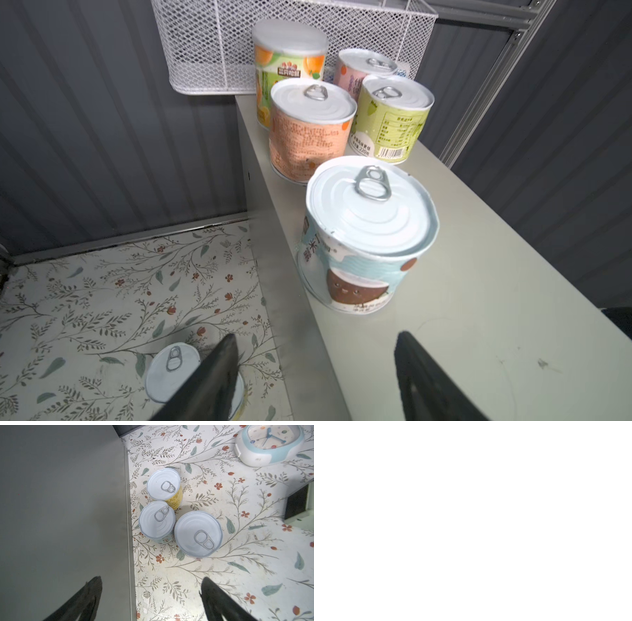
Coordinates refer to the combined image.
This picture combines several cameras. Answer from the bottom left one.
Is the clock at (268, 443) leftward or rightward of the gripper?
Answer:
right
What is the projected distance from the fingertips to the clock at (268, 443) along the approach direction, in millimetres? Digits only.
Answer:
197
